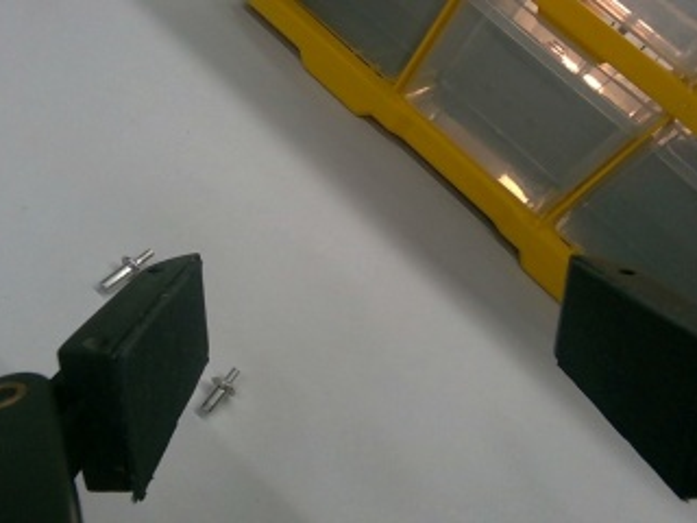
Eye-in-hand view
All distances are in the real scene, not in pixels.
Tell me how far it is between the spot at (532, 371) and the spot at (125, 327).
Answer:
21.6 cm
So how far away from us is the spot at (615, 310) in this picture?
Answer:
8.4 cm
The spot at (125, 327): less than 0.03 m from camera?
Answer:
No
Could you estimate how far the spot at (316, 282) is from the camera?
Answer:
20.7 cm
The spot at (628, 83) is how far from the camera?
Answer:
22.9 cm
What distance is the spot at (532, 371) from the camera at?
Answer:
23.9 cm
